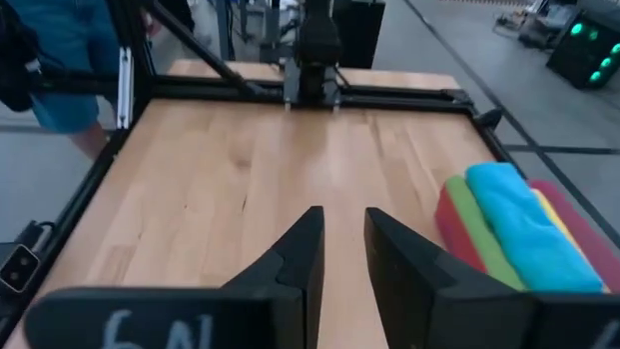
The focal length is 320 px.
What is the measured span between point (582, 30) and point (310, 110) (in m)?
3.378

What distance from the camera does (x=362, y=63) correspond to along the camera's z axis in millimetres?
2481

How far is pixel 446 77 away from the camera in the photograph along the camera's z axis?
863 mm

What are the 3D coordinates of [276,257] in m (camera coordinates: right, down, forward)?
(-0.008, 0.018, 0.071)

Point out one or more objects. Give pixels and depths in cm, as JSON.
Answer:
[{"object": "teal roll", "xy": [520, 233], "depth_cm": 38.4}]

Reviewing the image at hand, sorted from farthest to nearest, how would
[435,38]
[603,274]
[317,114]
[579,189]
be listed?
1. [435,38]
2. [579,189]
3. [317,114]
4. [603,274]

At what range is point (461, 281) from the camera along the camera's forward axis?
6.0 centimetres

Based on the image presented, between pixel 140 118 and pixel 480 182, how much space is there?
61.4 centimetres

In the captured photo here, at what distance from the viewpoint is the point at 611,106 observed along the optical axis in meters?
2.741

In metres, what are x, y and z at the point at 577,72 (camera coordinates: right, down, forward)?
(2.410, -0.917, 2.876)

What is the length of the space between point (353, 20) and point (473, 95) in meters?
1.200

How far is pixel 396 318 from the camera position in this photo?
0.255ft

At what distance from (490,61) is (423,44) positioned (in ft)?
2.200

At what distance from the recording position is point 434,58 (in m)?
3.098

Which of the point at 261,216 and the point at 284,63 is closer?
the point at 261,216

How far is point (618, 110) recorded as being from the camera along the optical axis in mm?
2693

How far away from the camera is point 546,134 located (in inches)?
91.90

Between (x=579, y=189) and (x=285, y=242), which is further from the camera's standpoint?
(x=579, y=189)
